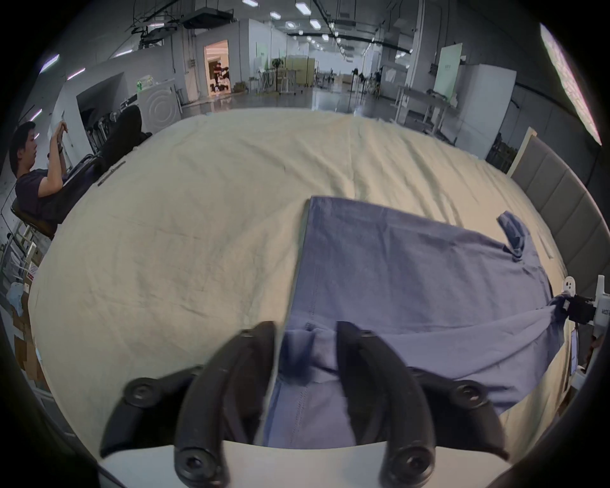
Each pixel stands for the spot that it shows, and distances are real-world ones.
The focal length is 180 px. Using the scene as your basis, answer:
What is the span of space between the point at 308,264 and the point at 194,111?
5.38m

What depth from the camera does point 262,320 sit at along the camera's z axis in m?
0.15

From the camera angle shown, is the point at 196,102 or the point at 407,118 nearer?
the point at 407,118

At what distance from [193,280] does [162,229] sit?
113mm

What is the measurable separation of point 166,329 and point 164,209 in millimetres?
197

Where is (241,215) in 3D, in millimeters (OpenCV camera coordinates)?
(-83, -38, 225)

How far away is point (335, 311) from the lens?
156 mm

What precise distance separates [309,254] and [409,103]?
5974 mm

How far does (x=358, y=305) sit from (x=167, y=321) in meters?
0.19

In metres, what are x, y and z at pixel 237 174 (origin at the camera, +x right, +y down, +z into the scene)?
(-0.117, -0.121, 0.285)

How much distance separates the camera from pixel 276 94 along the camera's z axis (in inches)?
146.97

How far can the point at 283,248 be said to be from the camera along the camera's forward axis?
19.8 centimetres

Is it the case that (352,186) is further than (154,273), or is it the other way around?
(352,186)

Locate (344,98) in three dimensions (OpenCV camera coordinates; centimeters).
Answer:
(101.2, -376.3, 359.8)

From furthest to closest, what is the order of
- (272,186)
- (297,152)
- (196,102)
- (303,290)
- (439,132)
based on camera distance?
(196,102)
(439,132)
(297,152)
(272,186)
(303,290)

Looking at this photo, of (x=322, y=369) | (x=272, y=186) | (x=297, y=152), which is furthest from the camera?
(x=297, y=152)

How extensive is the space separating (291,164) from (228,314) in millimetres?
268

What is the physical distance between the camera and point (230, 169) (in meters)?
0.30

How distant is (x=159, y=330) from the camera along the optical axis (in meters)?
0.13

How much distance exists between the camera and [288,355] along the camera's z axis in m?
0.13

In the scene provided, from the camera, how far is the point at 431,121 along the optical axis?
2.97 m

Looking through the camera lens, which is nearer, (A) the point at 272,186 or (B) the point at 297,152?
(A) the point at 272,186

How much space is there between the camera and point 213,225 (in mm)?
214
